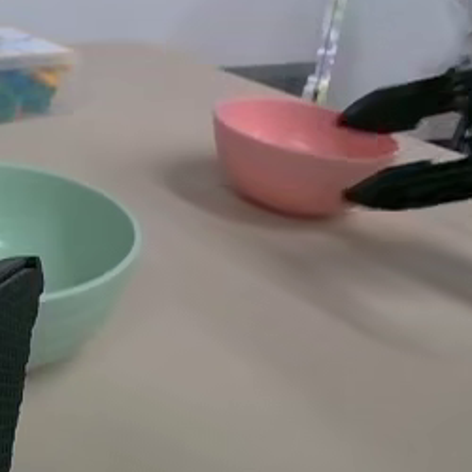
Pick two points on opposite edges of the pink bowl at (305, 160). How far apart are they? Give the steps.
Real size ~ 9.8 cm
Opposite edges: (216, 131), (361, 179)
Size in pixels = sqrt((361 - 216)**2 + (179 - 131)**2) = 153 px
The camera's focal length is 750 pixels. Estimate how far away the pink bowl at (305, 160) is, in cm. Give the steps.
Depth = focal length * real size / size in pixels = 750 * 9.8 / 153 = 48.0 cm
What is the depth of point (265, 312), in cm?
38.0
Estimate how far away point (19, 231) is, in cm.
36.4
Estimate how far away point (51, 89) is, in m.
0.623
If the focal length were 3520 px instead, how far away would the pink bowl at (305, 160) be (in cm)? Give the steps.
Depth = focal length * real size / size in pixels = 3520 * 9.8 / 153 = 225.5 cm
